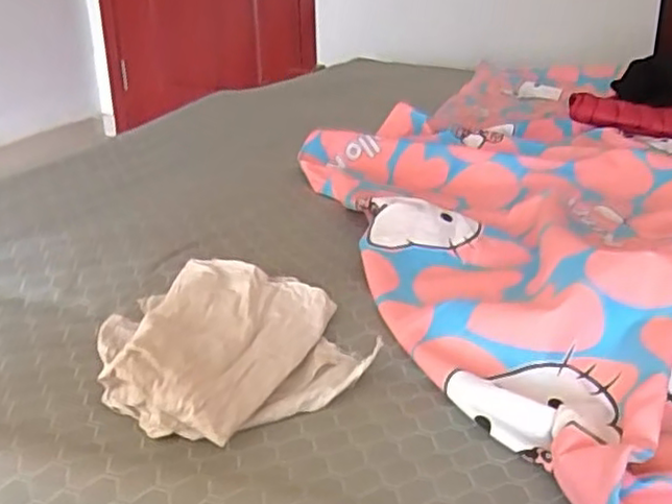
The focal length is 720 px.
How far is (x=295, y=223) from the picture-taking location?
101.9cm

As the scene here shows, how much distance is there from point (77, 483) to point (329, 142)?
76.3 centimetres

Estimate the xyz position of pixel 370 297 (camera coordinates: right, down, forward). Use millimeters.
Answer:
(38, 49, 777)

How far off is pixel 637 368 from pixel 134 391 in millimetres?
421

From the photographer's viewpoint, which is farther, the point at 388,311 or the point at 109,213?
the point at 109,213

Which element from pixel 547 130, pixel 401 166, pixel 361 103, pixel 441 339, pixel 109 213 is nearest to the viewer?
pixel 441 339

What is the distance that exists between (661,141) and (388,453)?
93.8 centimetres

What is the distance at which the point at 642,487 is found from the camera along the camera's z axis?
497 mm

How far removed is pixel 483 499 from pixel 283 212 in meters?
0.614

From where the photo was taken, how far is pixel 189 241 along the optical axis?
937 mm

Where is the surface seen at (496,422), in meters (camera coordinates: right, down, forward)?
(0.131, 0.139, 0.585)

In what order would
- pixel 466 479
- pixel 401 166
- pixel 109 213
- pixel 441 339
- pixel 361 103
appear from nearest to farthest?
pixel 466 479 → pixel 441 339 → pixel 109 213 → pixel 401 166 → pixel 361 103

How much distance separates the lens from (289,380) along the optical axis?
658mm

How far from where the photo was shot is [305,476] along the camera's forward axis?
1.850 feet

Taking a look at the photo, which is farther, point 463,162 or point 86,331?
point 463,162

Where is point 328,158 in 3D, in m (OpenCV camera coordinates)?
(-0.012, -0.157, 1.211)

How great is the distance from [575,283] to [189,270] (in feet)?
1.291

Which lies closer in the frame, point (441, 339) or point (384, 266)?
point (441, 339)

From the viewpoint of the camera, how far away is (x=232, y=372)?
63.3 cm

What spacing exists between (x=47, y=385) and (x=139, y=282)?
184 millimetres

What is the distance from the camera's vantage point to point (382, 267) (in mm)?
809

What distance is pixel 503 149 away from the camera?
46.01 inches

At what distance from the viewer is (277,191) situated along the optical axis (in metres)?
1.157
